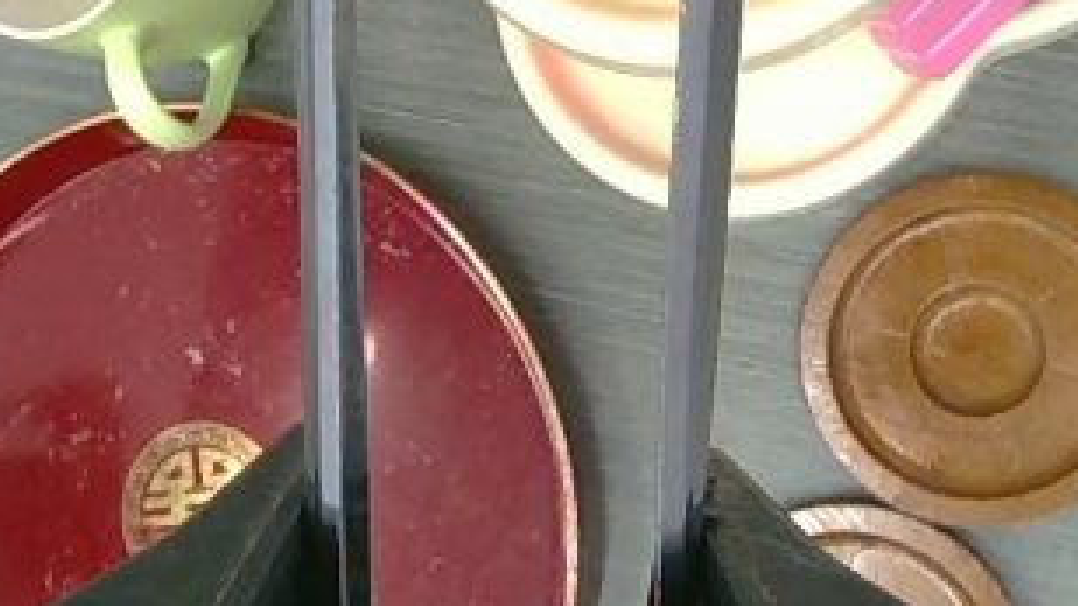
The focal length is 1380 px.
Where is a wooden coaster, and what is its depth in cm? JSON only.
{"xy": [988, 338], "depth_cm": 42.4}
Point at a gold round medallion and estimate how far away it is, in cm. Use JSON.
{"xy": [187, 460], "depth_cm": 51.1}
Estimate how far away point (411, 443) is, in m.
0.485
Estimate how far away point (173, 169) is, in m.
0.513
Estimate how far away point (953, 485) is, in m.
0.424
